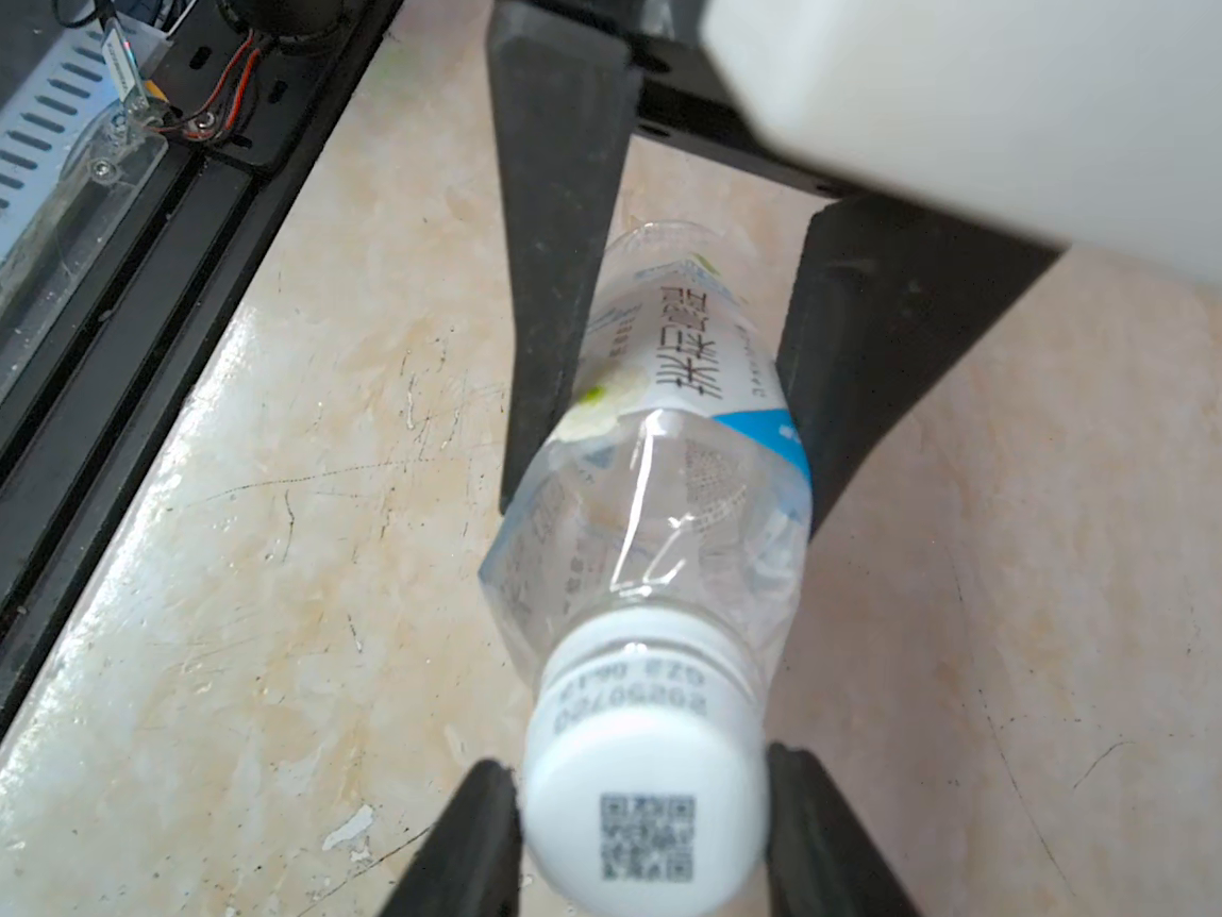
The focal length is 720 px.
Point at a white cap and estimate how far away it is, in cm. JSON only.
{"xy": [643, 822], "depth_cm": 8.3}
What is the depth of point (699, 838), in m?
0.08
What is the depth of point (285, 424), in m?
0.34
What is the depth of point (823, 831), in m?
0.08
